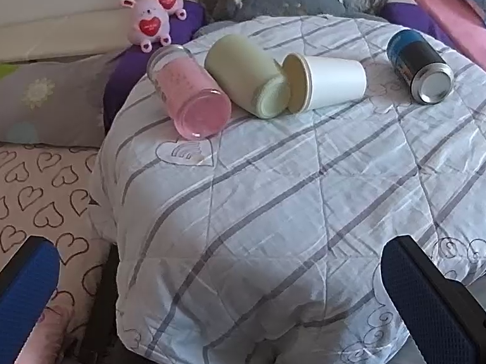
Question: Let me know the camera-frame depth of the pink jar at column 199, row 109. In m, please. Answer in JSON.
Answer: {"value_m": 0.431}

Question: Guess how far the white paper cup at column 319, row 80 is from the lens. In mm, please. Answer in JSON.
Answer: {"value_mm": 439}

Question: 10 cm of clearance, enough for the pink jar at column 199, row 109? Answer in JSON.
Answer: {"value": true}

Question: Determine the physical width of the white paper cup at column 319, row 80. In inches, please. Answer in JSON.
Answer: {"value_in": 2.3}

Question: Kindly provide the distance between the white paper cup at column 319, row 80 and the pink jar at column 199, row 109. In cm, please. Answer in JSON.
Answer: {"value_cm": 14.1}

